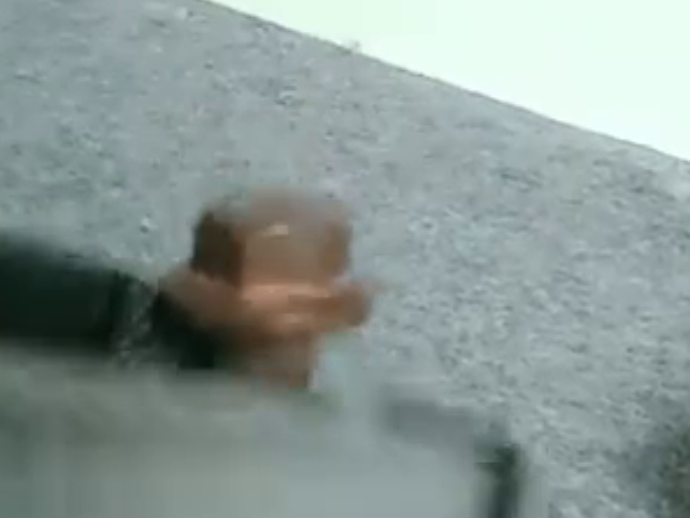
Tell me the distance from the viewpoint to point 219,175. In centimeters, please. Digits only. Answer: 38.4
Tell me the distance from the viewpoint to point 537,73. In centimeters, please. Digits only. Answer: 46.0
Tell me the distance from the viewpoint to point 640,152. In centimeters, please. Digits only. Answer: 44.2
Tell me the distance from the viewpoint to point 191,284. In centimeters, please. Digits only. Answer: 10.0
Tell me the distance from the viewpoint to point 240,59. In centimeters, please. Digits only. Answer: 46.1
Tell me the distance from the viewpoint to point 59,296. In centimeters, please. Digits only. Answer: 10.7
